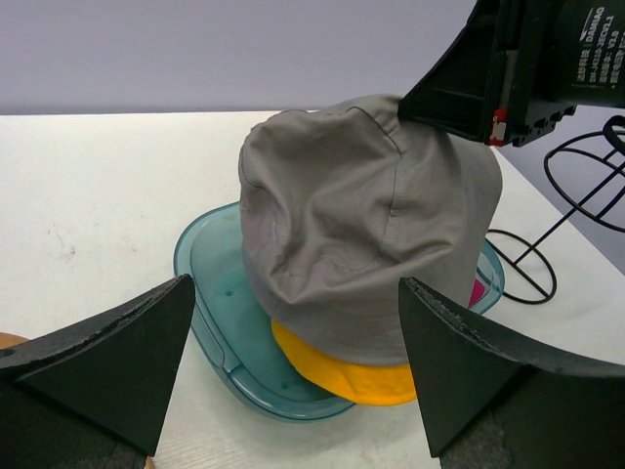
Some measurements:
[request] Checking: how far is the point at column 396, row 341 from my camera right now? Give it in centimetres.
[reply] approximately 29.0 cm
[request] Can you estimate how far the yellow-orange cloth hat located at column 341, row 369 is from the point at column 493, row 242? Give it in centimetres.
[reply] approximately 43.5 cm
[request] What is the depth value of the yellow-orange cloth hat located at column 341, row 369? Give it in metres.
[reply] approximately 0.306 m
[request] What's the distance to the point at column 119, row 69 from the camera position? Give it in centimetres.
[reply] approximately 58.8 cm
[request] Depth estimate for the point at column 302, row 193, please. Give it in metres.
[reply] approximately 0.286 m
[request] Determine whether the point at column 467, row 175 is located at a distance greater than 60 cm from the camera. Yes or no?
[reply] no
